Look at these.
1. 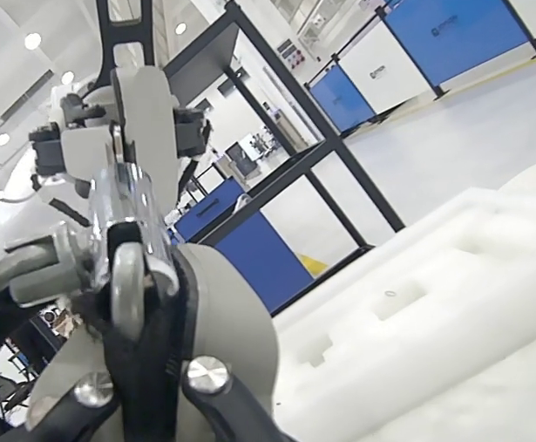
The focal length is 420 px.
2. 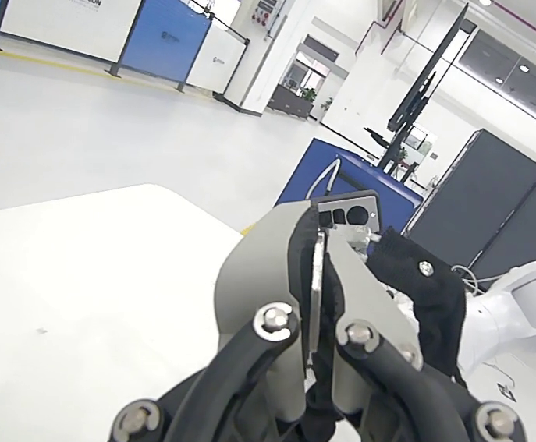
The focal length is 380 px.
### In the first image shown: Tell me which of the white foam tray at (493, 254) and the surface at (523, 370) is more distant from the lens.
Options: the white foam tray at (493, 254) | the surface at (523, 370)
the white foam tray at (493, 254)

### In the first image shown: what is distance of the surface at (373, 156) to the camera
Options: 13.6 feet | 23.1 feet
13.6 feet

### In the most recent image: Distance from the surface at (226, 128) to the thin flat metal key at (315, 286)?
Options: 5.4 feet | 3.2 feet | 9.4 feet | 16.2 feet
16.2 feet

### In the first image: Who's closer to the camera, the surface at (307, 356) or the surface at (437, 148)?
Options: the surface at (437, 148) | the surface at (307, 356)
the surface at (307, 356)

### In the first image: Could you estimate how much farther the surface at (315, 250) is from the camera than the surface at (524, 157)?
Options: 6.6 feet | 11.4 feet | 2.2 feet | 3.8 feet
2.2 feet

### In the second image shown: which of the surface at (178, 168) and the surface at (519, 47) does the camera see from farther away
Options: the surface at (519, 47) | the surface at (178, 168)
the surface at (519, 47)

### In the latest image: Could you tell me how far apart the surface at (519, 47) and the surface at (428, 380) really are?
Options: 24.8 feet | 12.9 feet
24.8 feet

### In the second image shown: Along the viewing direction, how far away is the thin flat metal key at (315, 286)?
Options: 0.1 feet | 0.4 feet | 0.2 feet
0.4 feet

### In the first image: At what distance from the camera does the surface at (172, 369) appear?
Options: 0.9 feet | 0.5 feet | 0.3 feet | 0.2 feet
0.3 feet

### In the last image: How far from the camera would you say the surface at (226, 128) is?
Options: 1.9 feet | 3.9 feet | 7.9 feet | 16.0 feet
16.0 feet

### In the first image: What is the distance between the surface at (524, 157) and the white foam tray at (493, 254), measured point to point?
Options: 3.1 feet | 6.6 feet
6.6 feet

